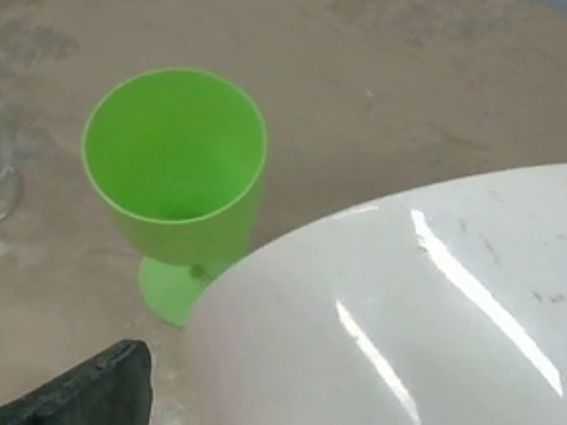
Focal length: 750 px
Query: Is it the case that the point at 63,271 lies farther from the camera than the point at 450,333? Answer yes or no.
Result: Yes
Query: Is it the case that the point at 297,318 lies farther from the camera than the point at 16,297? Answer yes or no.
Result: No
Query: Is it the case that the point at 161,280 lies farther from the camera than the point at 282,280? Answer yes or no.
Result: Yes
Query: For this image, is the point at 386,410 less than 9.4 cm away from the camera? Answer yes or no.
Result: No
